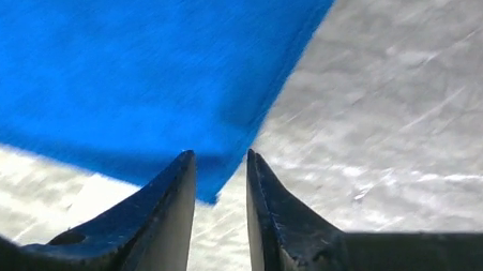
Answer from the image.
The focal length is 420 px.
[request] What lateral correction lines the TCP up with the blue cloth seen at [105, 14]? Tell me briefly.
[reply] Looks like 0.038 meters left.
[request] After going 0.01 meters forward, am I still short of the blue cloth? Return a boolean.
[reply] true
